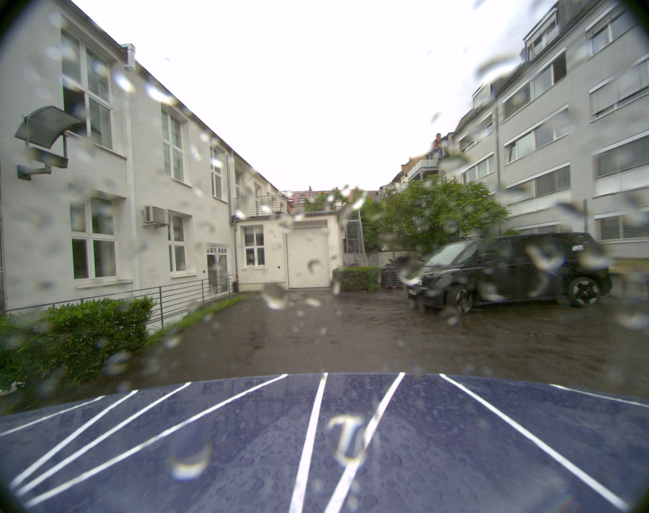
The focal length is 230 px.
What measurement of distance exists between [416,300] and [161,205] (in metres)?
8.76

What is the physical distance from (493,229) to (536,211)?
11.9 ft

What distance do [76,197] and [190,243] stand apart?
3.78 m

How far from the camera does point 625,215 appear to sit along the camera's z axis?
32.9 feet

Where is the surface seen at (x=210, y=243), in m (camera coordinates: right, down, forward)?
(-5.30, -0.71, 10.46)

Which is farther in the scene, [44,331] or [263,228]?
[263,228]

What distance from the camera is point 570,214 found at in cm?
1228

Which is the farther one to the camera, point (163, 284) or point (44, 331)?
point (163, 284)

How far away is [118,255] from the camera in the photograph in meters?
6.56

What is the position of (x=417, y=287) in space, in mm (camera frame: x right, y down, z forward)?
(2475, 770, 6183)

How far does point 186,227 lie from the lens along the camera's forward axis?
932 cm

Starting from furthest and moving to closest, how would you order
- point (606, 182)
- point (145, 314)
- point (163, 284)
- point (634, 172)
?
1. point (606, 182)
2. point (634, 172)
3. point (163, 284)
4. point (145, 314)

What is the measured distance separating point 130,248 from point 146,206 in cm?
152

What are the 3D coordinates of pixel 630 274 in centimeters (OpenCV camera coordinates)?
(890, 45, 666)

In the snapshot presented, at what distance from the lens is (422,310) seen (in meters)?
5.82

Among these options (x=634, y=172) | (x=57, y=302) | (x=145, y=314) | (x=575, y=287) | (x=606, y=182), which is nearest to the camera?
(x=145, y=314)

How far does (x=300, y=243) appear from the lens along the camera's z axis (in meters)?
12.8

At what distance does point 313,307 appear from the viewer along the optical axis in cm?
763

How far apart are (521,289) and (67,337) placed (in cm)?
819

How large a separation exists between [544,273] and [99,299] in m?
10.9

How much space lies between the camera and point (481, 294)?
5.42 m

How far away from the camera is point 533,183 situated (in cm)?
1441

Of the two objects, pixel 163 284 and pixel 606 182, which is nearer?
pixel 163 284
